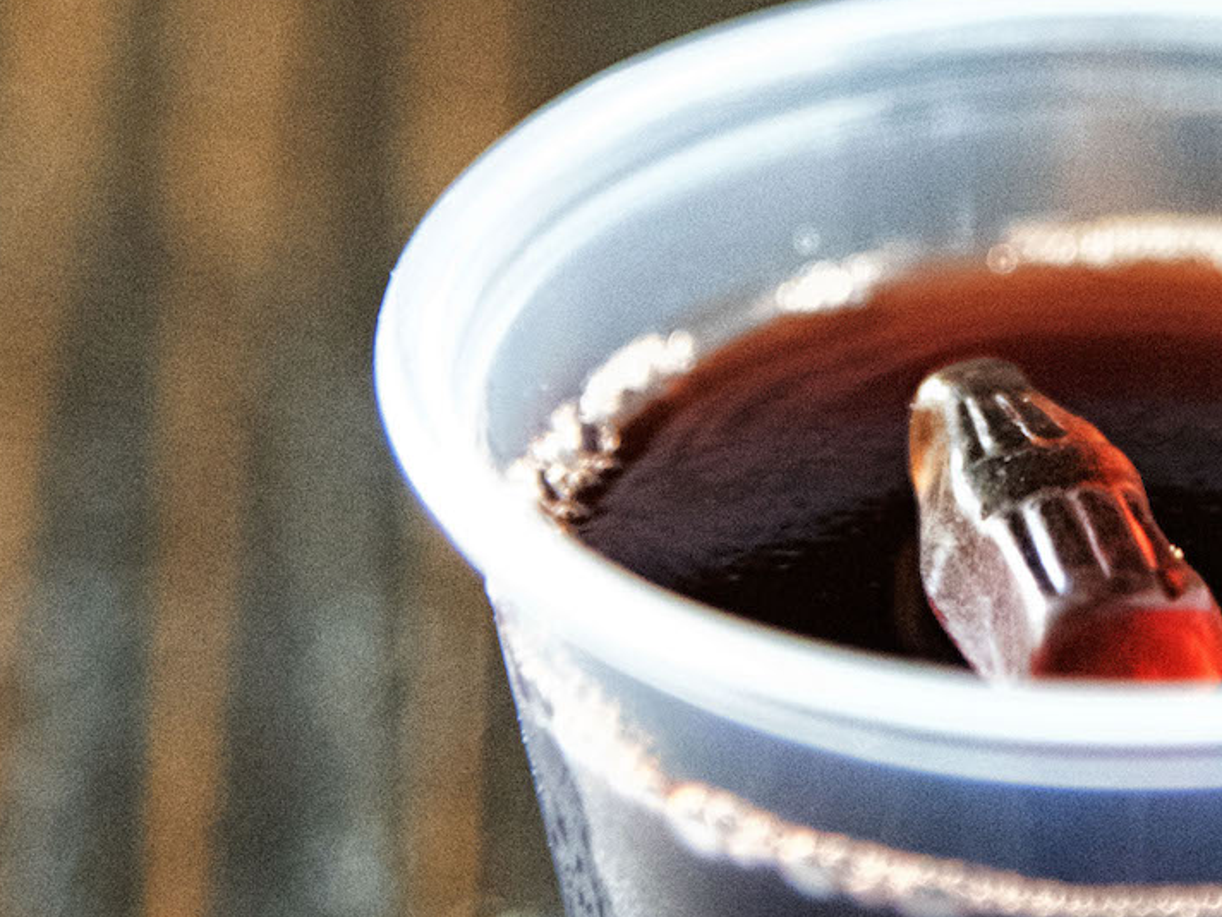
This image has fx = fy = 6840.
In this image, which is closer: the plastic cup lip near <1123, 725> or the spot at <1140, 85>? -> Pretty sure it's the plastic cup lip near <1123, 725>.
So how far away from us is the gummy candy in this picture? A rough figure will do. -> 28 centimeters.
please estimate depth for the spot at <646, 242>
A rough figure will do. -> The spot at <646, 242> sits about 31 centimeters away.
